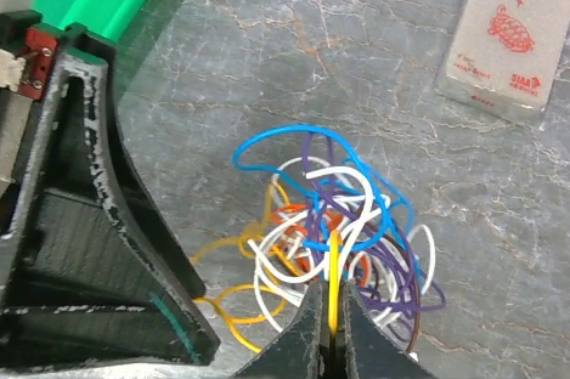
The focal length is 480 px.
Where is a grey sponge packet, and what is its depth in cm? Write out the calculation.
Position in the image: (514, 34)
Opposite edges: (462, 12), (562, 49)
Size in the image = √((562 - 462)² + (49 - 12)²) = 107 px
Physical size ≈ 6.9 cm
Depth = focal length × physical size / size in the image = 480 × 6.9 / 107 = 31.0 cm
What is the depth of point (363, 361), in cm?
8.7
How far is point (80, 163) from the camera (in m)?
0.135
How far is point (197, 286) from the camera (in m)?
0.224
